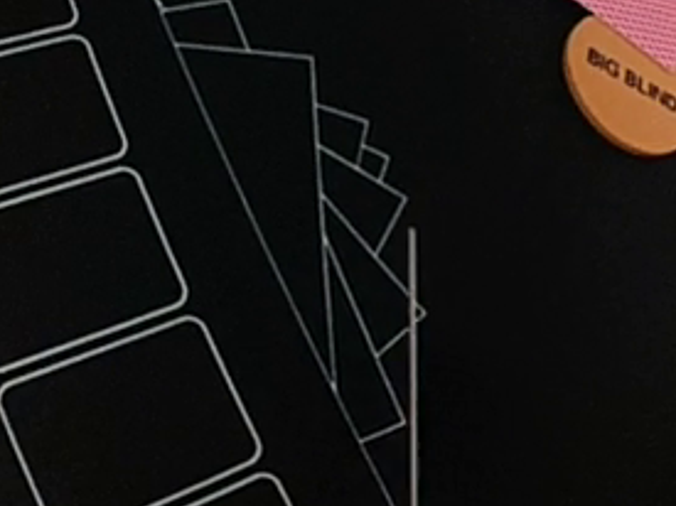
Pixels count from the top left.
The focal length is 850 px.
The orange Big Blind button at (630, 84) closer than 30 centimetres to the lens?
yes
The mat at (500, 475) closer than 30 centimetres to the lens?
yes
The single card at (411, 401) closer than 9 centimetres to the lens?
no
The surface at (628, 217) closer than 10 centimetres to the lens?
no
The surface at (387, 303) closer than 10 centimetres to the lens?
no
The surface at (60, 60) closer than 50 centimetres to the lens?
yes
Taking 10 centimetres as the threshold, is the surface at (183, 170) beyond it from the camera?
yes
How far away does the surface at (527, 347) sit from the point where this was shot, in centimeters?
20.0
